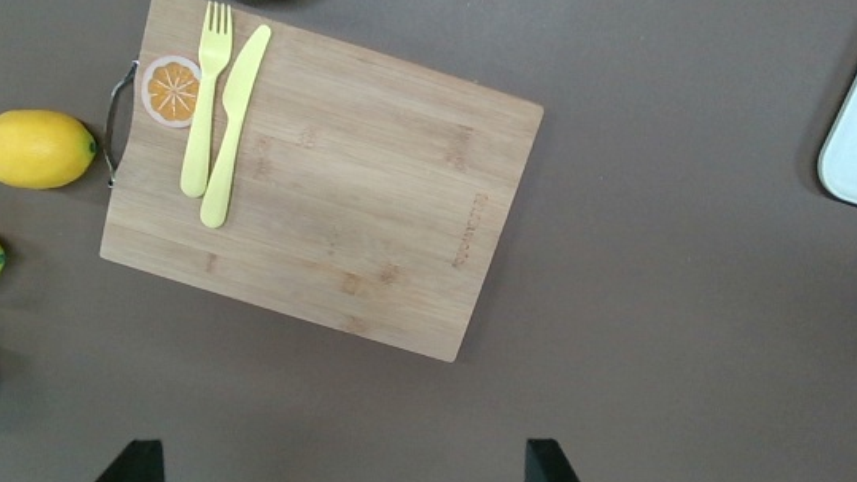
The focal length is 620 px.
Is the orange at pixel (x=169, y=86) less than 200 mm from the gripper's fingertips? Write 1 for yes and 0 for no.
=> 0
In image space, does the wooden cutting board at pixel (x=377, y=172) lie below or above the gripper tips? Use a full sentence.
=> In the image, the wooden cutting board at pixel (x=377, y=172) is above the gripper tips.
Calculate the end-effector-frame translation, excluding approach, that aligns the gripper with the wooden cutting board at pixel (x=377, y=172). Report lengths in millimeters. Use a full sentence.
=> For a straight-on approach to the wooden cutting board at pixel (x=377, y=172), shift the end effector 3 mm to the right and 71 mm up.
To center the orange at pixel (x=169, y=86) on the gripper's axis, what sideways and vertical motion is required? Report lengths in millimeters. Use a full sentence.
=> To line the gripper up with the orange at pixel (x=169, y=86) in its own frame, it should move 167 mm to the left and 141 mm up.
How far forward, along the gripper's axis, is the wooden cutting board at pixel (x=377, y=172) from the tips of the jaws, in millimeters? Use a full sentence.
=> Along the tool axis, the wooden cutting board at pixel (x=377, y=172) sits beyond the tool tip by 360 mm.
